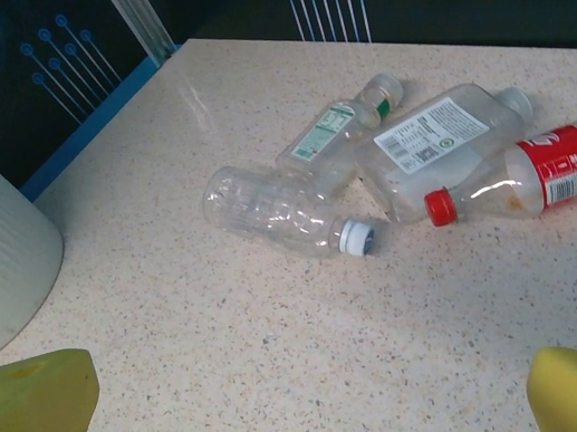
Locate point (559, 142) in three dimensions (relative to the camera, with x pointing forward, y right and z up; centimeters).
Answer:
(32.3, 20.7, 5.6)

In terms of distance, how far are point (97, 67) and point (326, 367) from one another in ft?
2.168

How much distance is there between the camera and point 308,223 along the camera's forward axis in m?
0.392

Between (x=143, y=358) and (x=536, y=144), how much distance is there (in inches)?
15.22

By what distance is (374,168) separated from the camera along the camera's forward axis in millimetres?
388

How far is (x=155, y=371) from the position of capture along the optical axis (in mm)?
400

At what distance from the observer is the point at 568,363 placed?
0.080m

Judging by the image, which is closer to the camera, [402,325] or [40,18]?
[402,325]

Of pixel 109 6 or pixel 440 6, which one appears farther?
pixel 109 6

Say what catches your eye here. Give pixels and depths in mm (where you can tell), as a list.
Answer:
- clear bottle (279, 213)
- green-label bottle (336, 128): 423 mm
- flat bottle (436, 140): 384 mm
- red-cap bottle (531, 176): 322 mm

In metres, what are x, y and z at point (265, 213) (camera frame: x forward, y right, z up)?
(0.400, -0.021, 0.002)

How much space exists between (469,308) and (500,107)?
0.179 m

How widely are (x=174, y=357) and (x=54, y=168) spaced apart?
438mm

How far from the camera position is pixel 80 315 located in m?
0.473

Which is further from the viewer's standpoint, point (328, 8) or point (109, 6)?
point (109, 6)

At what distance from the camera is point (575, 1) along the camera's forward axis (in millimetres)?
431

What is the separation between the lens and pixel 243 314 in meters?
0.404

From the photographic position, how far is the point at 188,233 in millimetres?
492
